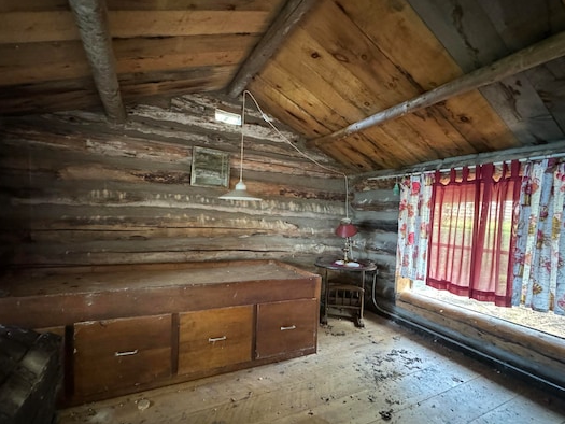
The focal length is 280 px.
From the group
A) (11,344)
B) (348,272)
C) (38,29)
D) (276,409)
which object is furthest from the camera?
(348,272)

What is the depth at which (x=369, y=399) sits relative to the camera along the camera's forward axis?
2.03 m

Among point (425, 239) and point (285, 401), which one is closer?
point (285, 401)

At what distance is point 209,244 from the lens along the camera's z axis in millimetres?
3099

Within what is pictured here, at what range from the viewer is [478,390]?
2.22 metres

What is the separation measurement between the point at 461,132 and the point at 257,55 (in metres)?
1.88

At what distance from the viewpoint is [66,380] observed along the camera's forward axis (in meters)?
1.76

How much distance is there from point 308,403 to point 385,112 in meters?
2.47

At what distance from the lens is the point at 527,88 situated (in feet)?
6.45

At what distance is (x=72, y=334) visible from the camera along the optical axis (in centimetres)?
178

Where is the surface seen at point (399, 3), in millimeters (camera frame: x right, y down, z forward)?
(686, -1219, 1758)

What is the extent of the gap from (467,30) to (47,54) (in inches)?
96.6

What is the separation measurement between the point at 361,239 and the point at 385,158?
121cm

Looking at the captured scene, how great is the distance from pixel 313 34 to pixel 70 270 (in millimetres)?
2839

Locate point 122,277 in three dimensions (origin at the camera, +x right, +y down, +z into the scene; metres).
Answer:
(-1.39, 0.57, 2.33)

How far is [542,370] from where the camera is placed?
2.30 m

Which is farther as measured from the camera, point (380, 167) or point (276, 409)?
point (380, 167)

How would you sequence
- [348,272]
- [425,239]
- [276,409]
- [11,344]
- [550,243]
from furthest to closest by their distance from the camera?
[348,272] → [425,239] → [550,243] → [276,409] → [11,344]

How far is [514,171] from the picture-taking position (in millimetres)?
2451

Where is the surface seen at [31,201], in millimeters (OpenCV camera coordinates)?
(-2176, -82, 2355)

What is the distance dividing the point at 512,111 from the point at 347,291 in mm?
2516

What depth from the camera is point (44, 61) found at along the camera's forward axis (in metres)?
1.68

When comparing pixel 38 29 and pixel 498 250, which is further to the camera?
pixel 498 250
